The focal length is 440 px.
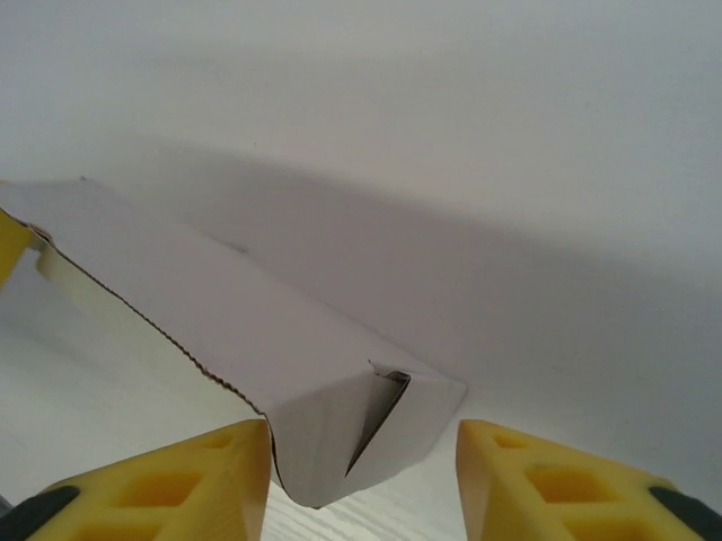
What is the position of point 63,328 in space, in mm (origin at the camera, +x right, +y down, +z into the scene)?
(-201, 39, 294)

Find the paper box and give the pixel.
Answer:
(260, 349)

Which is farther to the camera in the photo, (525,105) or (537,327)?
(525,105)

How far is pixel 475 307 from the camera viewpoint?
0.205 metres

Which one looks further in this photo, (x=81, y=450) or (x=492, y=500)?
(x=81, y=450)

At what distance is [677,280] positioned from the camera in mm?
179

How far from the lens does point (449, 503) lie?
17.7cm

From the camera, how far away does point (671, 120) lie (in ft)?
0.644

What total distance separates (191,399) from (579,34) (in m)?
0.280

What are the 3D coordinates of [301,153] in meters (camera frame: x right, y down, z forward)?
(-0.037, -0.071, 0.268)

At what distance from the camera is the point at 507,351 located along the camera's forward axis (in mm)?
195

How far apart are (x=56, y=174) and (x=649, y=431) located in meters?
0.428

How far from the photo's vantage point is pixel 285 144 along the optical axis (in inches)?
10.80

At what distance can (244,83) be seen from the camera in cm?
30.4

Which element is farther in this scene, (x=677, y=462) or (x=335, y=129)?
(x=335, y=129)

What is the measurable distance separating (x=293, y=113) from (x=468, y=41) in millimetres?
113

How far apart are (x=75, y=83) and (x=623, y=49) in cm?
42.0

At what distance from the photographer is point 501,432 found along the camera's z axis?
0.084 m
